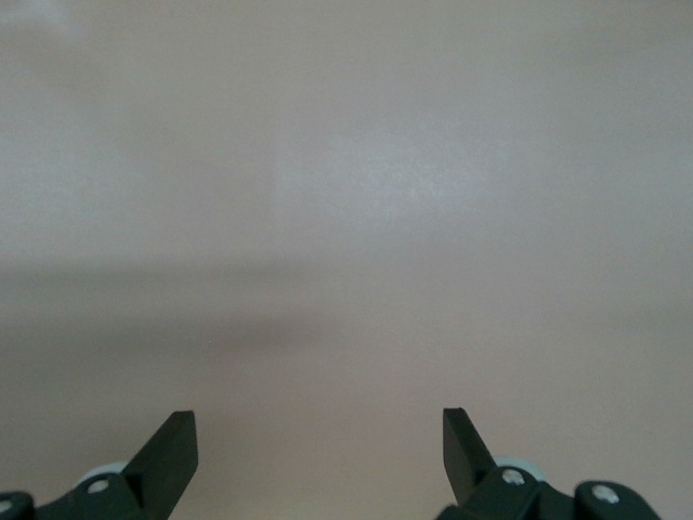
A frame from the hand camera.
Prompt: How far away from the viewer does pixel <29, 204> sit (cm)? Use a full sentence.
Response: Pixel <29, 204> sits 58.8 cm from the camera.

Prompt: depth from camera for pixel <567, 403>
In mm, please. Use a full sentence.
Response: The distance from the camera to pixel <567, 403> is 658 mm.

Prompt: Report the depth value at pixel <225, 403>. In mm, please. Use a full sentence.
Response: Pixel <225, 403> is at a depth of 634 mm.

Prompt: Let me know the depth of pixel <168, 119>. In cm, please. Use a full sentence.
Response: The camera is separated from pixel <168, 119> by 58.5 cm.

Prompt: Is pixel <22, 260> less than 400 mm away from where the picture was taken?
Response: No.

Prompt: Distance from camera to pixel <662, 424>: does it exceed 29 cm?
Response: Yes.

